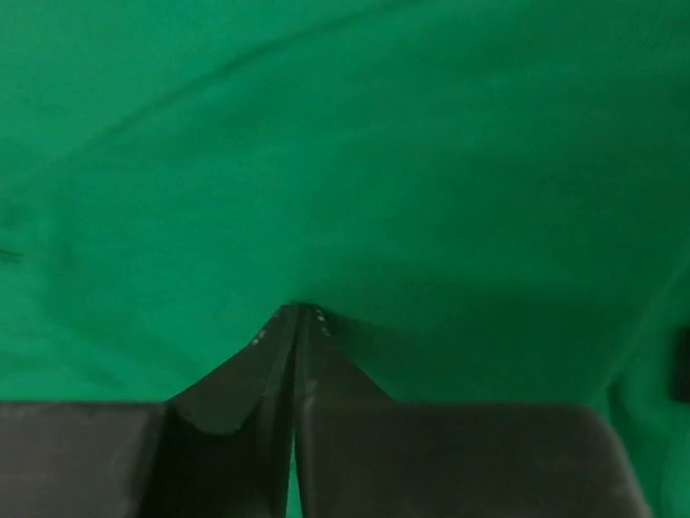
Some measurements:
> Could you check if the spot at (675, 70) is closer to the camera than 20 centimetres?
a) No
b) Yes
b)
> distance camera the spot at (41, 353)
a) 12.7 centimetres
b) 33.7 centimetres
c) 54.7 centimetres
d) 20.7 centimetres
d)
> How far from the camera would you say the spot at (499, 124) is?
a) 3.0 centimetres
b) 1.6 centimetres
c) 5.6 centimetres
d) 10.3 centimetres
d)
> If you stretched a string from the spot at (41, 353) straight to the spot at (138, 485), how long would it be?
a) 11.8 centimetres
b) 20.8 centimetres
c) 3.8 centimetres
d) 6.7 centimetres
b)
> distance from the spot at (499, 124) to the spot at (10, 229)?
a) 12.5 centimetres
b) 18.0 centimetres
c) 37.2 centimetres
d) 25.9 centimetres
b)
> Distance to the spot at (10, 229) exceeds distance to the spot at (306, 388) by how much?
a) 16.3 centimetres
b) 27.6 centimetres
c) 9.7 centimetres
c)
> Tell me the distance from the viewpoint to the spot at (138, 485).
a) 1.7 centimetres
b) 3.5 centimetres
b)
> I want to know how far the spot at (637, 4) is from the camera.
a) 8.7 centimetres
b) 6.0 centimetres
a)
